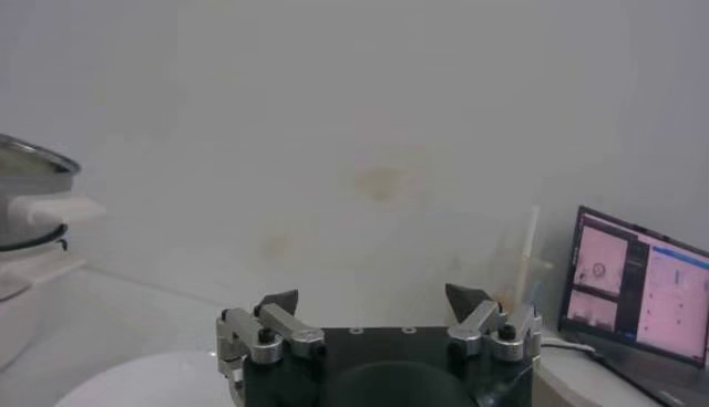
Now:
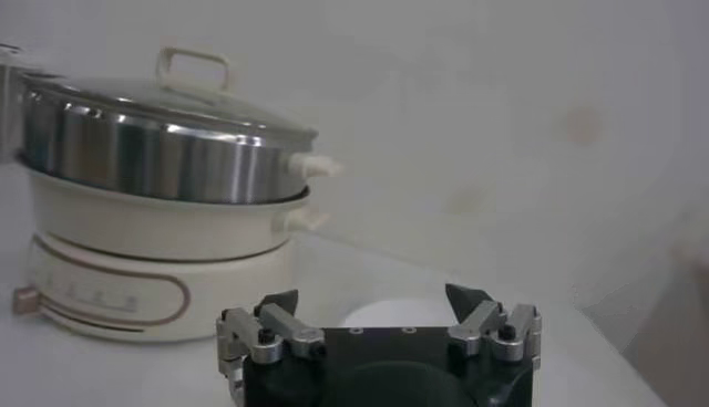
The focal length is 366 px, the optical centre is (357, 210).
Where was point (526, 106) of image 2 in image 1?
[333, 161]
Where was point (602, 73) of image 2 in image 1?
[393, 140]
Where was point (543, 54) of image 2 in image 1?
[347, 117]
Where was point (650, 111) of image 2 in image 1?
[429, 176]
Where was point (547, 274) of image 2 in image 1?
[350, 316]
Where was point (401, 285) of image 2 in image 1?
[194, 333]
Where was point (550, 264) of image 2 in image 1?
[352, 306]
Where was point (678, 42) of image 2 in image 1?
[446, 125]
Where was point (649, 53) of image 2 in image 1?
[427, 130]
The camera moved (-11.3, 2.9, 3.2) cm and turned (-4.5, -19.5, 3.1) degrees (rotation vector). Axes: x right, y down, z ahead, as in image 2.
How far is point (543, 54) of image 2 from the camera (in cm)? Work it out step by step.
Match in image 1: (347, 117)
Lens distortion: small
Without the rotation = (347, 117) rotated by (4.5, 19.5, -3.1) degrees = (470, 77)
Parallax in x = 470 - 543 = -73 px
Pixels from centre = 470 - 357 = 113 px
Depth = (focal length * move right - pixels from centre * move ahead) / parallax = (366 * (-11.3) - 113 * 3.2) / (-73) = (-4135.8 - 361.6) / (-73) = -4497.4 / (-73) = 61.6 cm
